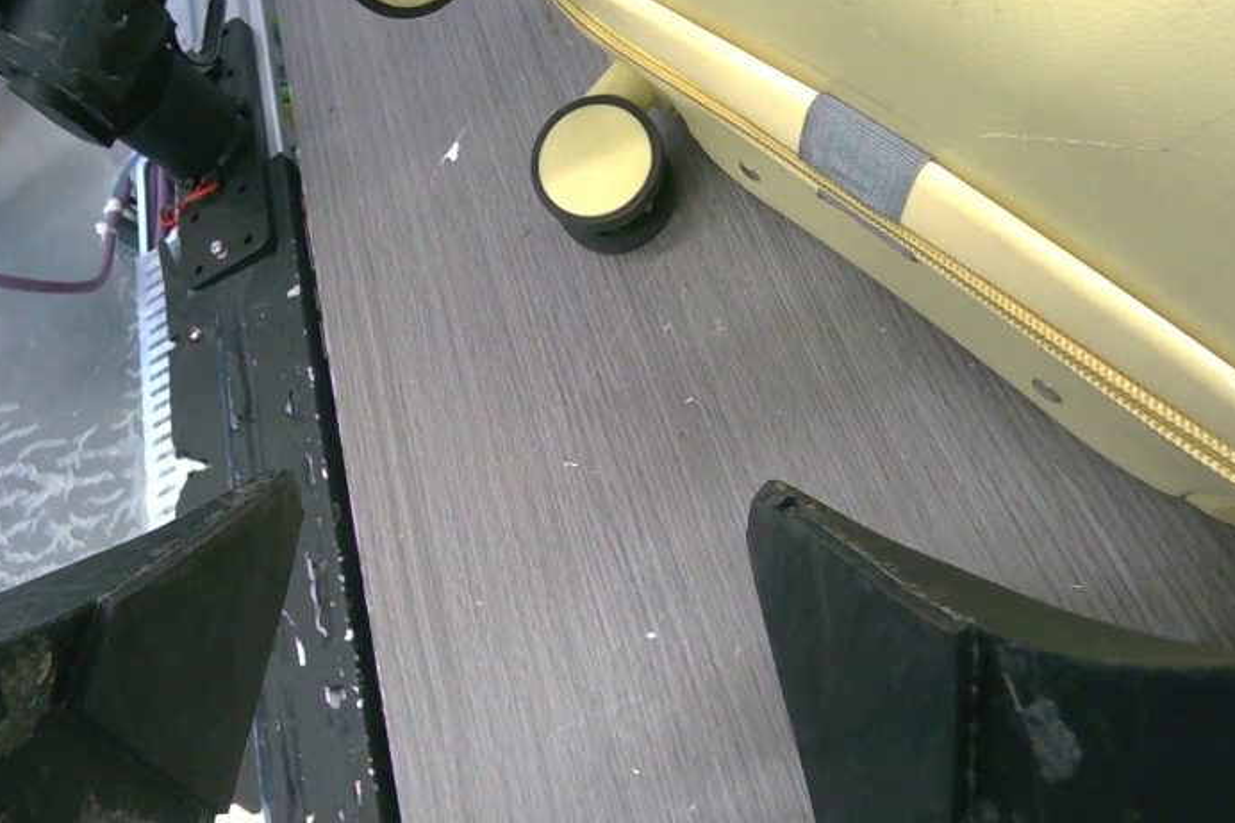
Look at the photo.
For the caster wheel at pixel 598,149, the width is 0.052m.
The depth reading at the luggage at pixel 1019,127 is 0.141m.
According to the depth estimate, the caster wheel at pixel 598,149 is 0.308m from the camera.
